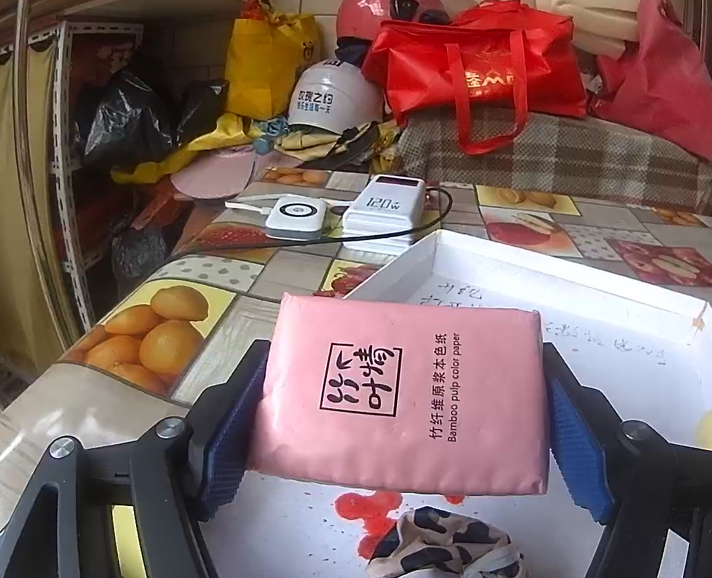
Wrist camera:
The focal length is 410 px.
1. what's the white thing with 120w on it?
looks like a charger or power bank
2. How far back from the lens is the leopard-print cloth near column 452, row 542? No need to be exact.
Its depth is about 117 mm.
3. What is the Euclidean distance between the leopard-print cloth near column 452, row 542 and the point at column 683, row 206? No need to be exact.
Estimated: 812 mm.
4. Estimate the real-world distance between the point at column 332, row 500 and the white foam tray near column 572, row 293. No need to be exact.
Around 241 mm.
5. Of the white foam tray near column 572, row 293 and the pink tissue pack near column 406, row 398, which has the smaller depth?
The pink tissue pack is nearer.
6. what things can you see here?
a pink tissue pack, a gripper, a white tray, a spotted cloth, a white charger, a cable, helmets and several bags.
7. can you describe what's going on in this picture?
a gripper is holding up a small package above a white tray on a table with a fruit-print cover, with bags and helmets piled up behind it.
